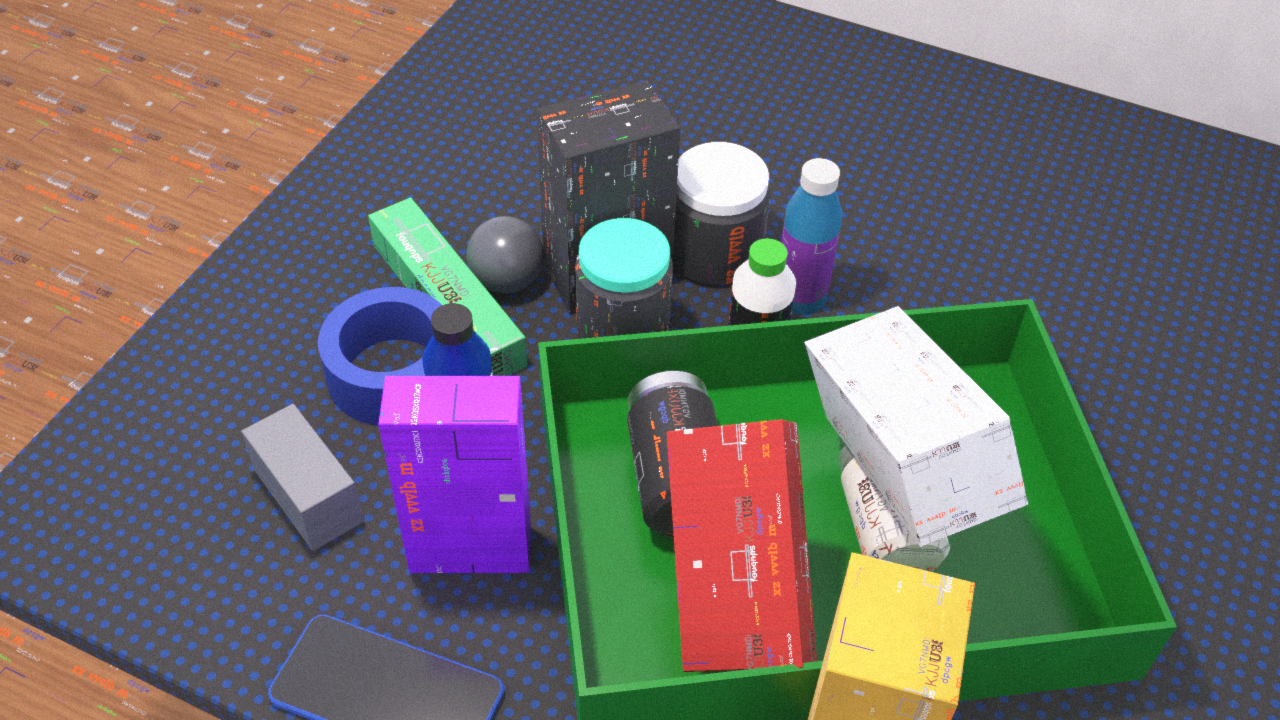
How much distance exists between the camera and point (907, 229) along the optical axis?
1.243 m

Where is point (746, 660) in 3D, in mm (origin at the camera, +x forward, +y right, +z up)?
(883, 70, -198)

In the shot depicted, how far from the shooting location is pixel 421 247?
3.806 feet

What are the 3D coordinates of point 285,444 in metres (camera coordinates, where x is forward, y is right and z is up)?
(1.003, -0.265, -0.063)

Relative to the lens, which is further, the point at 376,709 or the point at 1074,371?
the point at 1074,371

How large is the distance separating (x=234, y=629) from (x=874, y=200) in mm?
688

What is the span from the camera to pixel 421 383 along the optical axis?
34.57 inches

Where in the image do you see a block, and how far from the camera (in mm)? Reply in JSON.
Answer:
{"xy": [303, 476], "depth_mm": 985}

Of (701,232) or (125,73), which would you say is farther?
(125,73)

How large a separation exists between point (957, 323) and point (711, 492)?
30.3cm

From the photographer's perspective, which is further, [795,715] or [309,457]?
[309,457]

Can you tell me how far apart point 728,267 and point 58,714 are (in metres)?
1.045

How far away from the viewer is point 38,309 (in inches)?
81.03

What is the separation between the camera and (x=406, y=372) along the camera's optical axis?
1.057 metres

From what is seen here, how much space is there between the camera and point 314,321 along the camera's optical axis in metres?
1.154

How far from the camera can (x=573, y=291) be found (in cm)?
114.3

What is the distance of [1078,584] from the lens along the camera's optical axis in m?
0.997

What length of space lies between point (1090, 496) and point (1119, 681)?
0.443 feet
